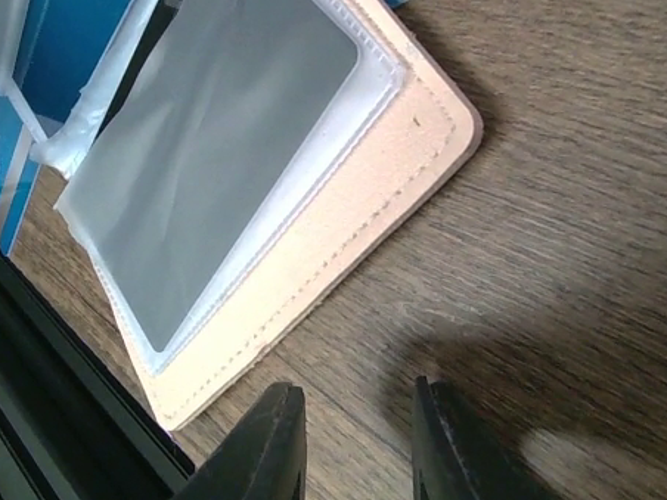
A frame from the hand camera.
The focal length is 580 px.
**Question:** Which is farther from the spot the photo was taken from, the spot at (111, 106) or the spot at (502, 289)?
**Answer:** The spot at (111, 106) is the more distant one.

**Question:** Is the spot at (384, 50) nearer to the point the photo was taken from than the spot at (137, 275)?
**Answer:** yes

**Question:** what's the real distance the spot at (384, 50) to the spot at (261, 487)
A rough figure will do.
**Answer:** Close to 7cm.

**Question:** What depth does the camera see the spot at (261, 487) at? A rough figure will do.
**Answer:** The depth is 7cm.

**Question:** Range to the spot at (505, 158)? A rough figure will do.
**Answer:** That's 9cm.

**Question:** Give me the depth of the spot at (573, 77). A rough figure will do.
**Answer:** Roughly 8cm from the viewpoint.

